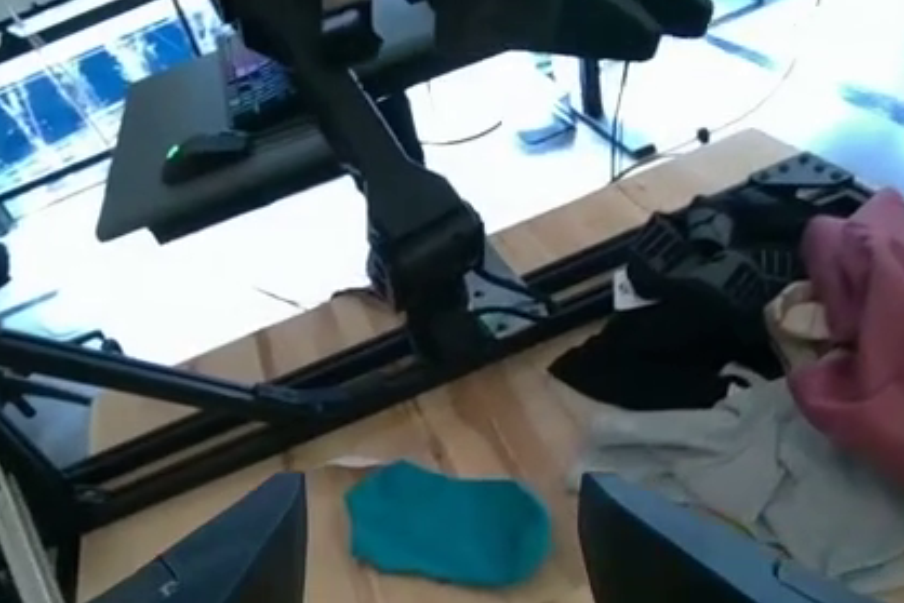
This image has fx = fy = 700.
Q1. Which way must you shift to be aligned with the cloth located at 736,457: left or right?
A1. Right, judging by the image.

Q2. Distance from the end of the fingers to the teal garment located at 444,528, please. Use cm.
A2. My estimate: 39.7 centimeters.

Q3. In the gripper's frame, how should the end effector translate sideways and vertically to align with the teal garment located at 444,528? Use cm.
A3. Move 2.6 centimeters right and 21.8 centimeters down.

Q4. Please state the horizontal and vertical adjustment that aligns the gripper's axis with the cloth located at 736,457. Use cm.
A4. Move 20.9 centimeters right and 14.8 centimeters down.

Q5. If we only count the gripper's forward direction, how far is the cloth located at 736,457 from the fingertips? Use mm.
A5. I'd say 304 millimeters.

